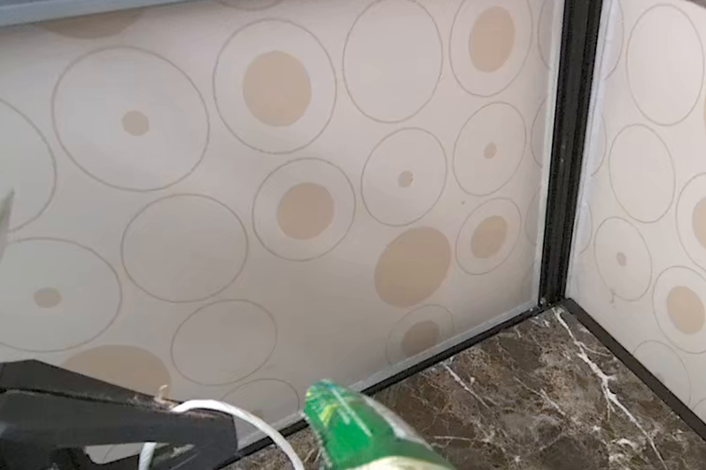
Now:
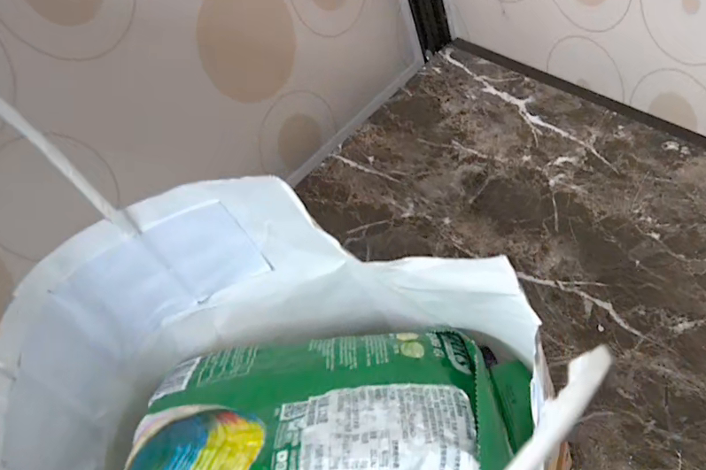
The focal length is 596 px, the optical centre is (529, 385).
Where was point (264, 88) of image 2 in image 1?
[410, 299]
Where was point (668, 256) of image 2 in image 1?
out of view
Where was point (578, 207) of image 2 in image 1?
out of view
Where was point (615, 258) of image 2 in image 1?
out of view
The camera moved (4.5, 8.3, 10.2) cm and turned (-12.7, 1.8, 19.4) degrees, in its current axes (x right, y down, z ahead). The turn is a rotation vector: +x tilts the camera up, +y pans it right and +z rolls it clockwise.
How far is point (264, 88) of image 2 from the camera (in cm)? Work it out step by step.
Same point in image 1: (410, 299)
Lens distortion: small, but non-square pixels can throw off triangulation
Depth by eye ≈ 61.4 cm
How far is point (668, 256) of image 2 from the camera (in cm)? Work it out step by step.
Same point in image 1: out of view, so can't triangulate
Depth by eye ≈ 52.8 cm
